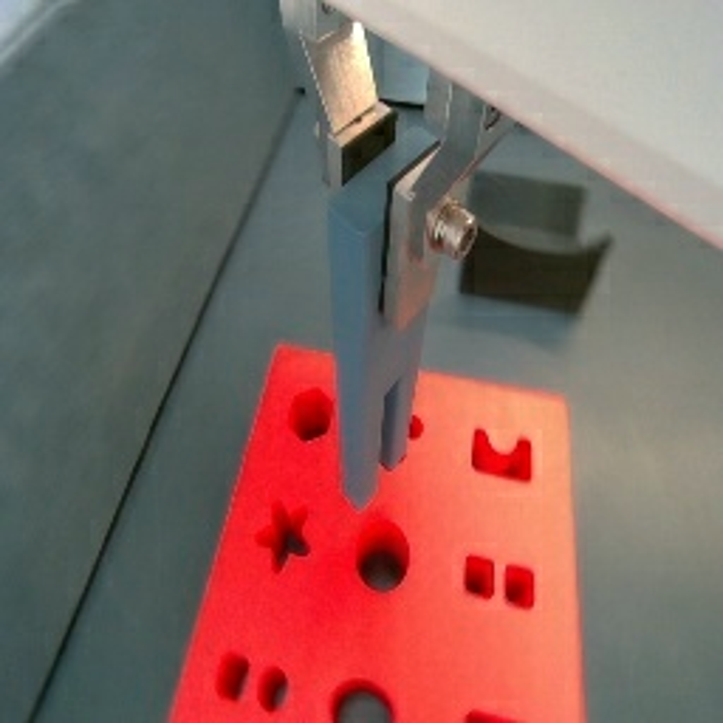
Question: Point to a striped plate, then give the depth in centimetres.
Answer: I'd need a view that shows the striped plate, and this one doesn't.

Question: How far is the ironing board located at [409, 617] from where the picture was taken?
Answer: I can't see the ironing board here.

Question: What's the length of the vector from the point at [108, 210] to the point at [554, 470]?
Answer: 37.4 cm

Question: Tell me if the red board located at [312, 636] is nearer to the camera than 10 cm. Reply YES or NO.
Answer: NO

